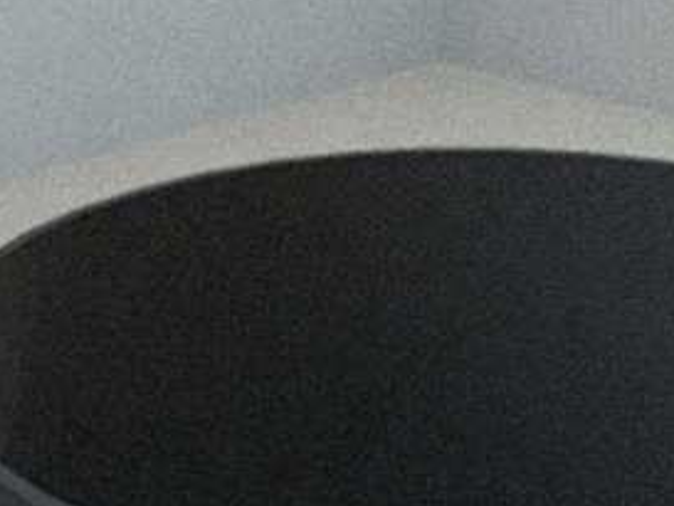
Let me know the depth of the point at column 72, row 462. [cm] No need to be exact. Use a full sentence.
The camera is separated from the point at column 72, row 462 by 39 cm.
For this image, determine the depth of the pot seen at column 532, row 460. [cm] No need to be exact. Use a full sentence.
Measured from the camera, the pot seen at column 532, row 460 is 45 cm away.
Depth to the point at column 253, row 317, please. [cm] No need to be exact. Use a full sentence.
The camera depth at the point at column 253, row 317 is 42 cm.
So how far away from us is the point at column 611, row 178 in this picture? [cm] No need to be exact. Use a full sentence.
The point at column 611, row 178 appears at a camera distance of 42 cm.
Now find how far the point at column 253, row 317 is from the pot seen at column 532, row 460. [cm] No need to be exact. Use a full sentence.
The distance separating the pot seen at column 532, row 460 and the point at column 253, row 317 is roughly 8 cm.
